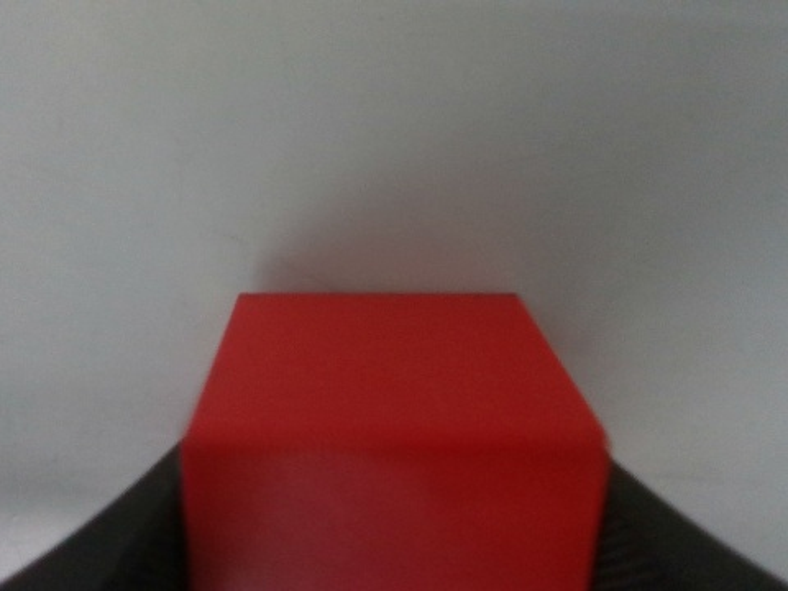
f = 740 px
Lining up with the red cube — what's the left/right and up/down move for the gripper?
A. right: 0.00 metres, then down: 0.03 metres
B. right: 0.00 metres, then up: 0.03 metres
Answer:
B. right: 0.00 metres, then up: 0.03 metres
